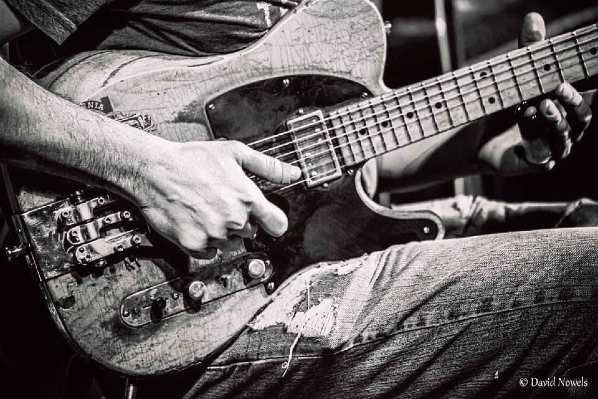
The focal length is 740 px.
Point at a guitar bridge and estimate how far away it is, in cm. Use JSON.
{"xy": [97, 228], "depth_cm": 66.8}
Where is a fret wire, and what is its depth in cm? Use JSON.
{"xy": [378, 125], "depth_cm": 75.6}
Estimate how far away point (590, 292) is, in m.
0.620
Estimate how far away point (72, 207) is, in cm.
66.4
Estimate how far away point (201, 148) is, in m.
0.658
